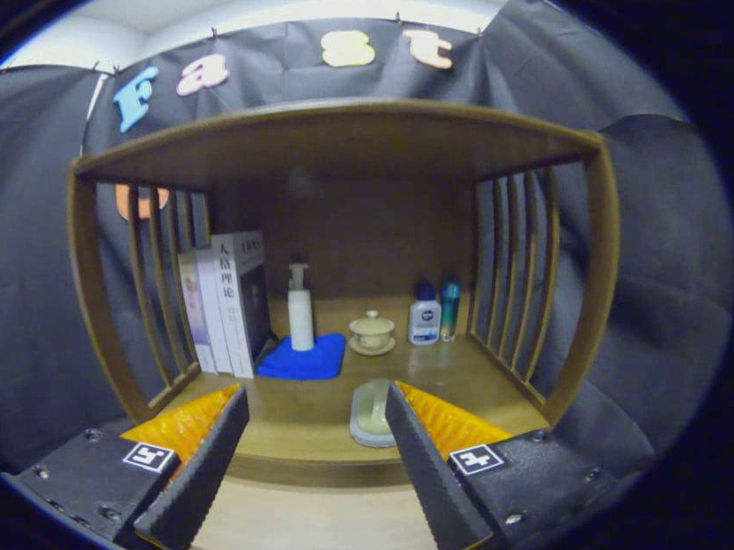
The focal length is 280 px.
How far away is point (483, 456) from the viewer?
0.218ft

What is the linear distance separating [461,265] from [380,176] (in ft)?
0.835

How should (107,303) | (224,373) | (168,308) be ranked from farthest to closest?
(224,373) → (168,308) → (107,303)

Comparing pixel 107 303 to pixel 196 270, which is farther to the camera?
pixel 196 270

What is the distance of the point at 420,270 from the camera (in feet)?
1.805

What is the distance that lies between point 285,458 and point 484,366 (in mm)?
363

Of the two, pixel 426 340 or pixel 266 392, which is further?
pixel 426 340

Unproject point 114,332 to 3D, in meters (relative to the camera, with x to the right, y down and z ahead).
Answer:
(-0.283, 0.076, 0.215)

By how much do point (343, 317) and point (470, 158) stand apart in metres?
0.408

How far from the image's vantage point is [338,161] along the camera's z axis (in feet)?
1.179

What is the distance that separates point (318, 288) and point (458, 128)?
41.7 centimetres

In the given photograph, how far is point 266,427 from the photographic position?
0.291m

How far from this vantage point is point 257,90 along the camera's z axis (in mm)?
682

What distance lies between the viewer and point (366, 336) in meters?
0.485

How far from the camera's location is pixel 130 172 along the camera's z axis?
0.731 feet

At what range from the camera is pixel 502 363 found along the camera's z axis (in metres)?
0.420

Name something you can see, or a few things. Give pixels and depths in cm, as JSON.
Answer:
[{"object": "wooden top shelf", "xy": [334, 139], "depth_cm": 26.2}]

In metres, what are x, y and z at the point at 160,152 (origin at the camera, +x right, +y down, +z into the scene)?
(-0.203, -0.148, 0.200)
